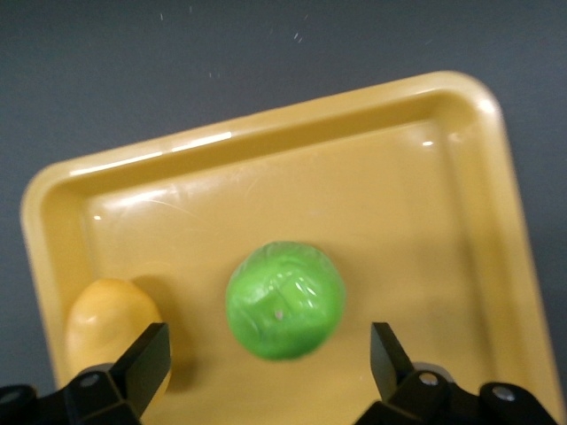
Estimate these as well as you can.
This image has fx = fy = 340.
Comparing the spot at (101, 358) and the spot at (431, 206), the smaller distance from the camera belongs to the spot at (101, 358).
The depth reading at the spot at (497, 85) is 24.2 centimetres.
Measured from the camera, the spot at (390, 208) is 24.8 centimetres away.
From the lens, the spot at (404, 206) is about 24.7 centimetres away.
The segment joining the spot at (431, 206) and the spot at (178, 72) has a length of 21.3 centimetres.
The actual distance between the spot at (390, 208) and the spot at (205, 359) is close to 17.8 centimetres.
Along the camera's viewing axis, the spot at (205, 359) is 25.8 centimetres out.
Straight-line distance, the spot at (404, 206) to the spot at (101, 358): 21.9 centimetres.
